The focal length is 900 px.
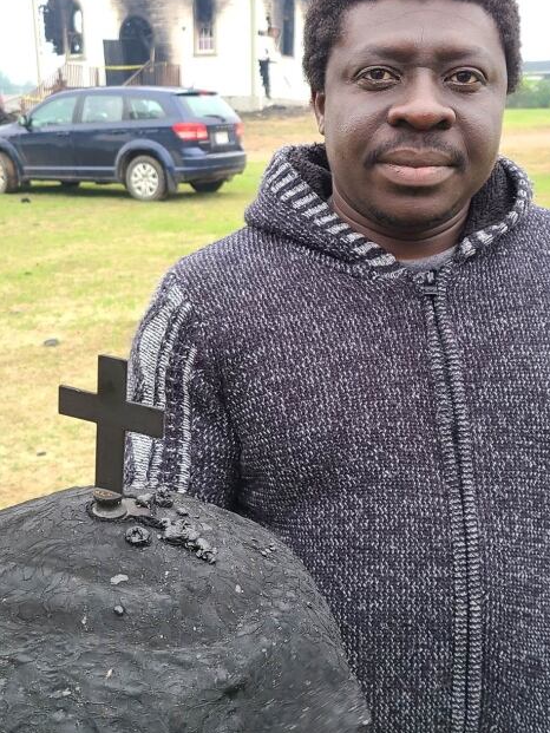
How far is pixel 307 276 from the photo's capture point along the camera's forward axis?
1.45 meters

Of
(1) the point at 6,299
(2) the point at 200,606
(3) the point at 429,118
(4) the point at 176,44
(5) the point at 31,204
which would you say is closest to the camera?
(2) the point at 200,606

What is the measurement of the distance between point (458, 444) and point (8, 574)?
0.68 meters

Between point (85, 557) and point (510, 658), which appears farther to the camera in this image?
point (510, 658)

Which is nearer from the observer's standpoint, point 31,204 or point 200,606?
point 200,606

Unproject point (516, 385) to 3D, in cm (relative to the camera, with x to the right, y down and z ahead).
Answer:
(38, 3, 140)

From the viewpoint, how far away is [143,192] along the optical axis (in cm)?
1281

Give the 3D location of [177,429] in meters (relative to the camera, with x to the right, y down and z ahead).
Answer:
(-0.15, 0.10, 1.42)

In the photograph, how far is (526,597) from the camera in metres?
1.37

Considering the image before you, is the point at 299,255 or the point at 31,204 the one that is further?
the point at 31,204

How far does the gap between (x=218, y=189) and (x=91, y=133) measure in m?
2.03

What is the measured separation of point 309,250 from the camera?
1.47 m

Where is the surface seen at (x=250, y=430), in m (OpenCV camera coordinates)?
(-0.04, 0.10, 1.41)

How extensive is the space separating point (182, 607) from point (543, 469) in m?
0.65

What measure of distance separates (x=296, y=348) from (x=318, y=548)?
1.02 ft

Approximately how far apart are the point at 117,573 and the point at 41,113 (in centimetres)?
1312

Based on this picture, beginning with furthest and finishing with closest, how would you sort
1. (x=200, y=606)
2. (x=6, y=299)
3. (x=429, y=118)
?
(x=6, y=299)
(x=429, y=118)
(x=200, y=606)

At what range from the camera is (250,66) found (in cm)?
2902

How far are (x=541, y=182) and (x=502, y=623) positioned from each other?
45.8 feet

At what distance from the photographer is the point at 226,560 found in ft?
3.62

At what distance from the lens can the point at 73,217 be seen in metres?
11.6

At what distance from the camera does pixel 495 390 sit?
139 centimetres

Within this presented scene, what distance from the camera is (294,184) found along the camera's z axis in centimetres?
153
